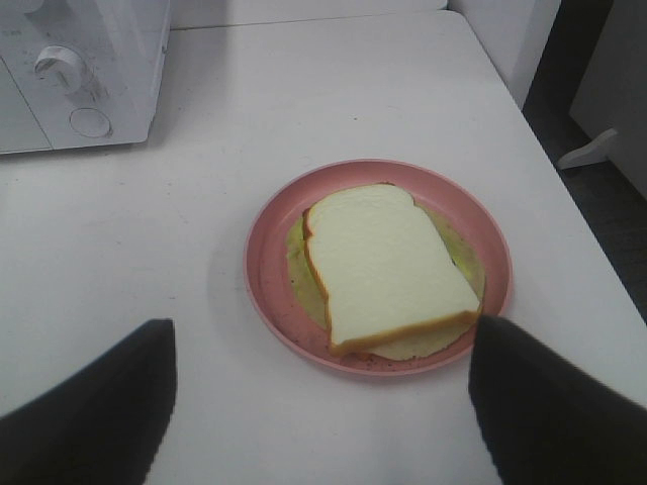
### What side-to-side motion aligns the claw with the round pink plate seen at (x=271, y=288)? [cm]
left by 3.6

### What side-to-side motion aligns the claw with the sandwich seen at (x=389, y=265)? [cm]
right by 5.4

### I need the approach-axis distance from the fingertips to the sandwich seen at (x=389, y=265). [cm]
23.3

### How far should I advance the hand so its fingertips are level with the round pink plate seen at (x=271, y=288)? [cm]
26.1

